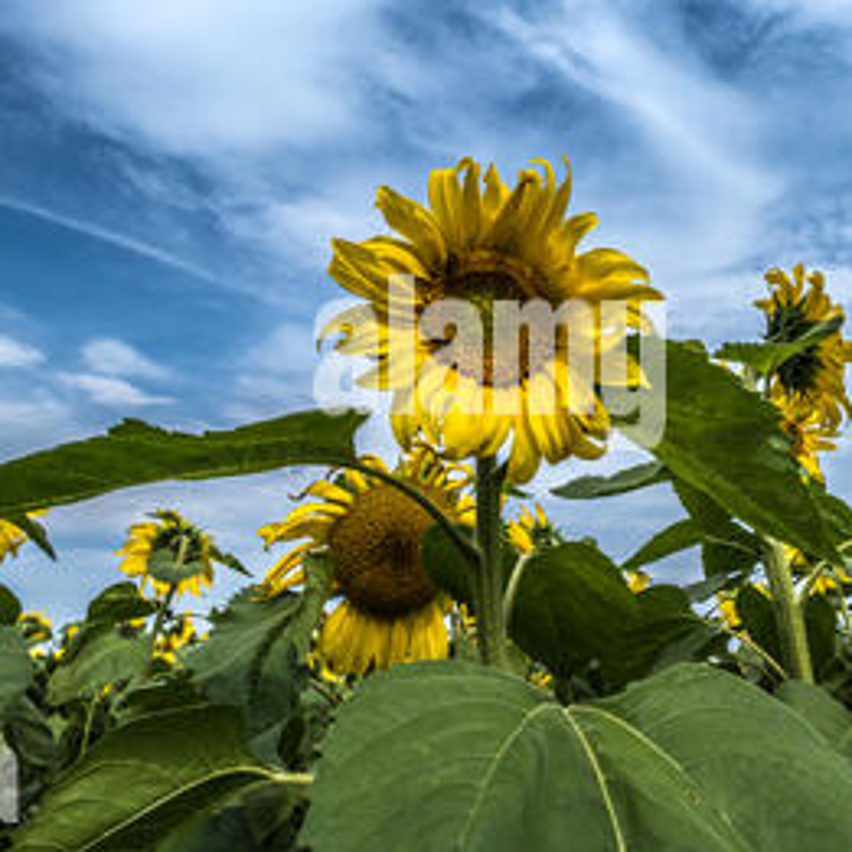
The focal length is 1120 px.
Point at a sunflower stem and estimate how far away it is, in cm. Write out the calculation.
Position in the image: (491, 563)
Edge pixels: (491, 455), (494, 667)
Span in pixels = √((494 - 491)² + (667 - 455)²) = 212 px
True span ≈ 16.0 cm
Distance = focal length · true span / span in pixels = 1120 · 16.0 / 212 = 84.5 cm
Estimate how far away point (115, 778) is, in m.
0.77
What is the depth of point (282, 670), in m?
1.13
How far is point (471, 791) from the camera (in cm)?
61.2
